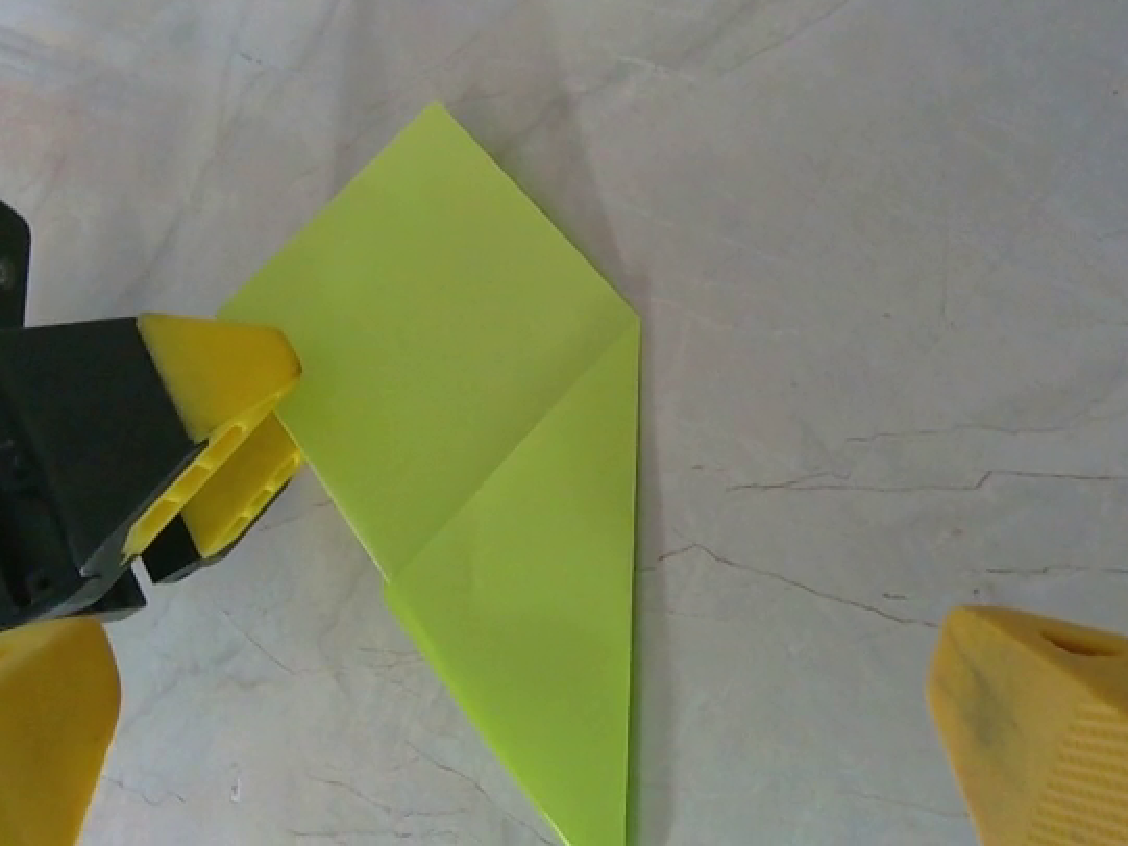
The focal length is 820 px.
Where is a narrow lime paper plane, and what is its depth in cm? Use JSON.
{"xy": [463, 409], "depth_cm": 21.4}
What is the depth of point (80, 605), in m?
0.189
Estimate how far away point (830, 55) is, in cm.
17.6
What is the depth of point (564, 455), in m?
0.201
